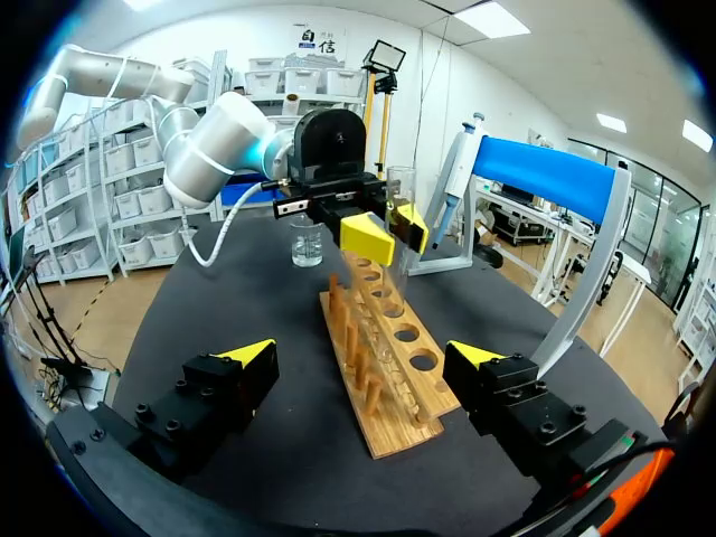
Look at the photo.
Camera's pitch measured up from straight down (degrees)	60
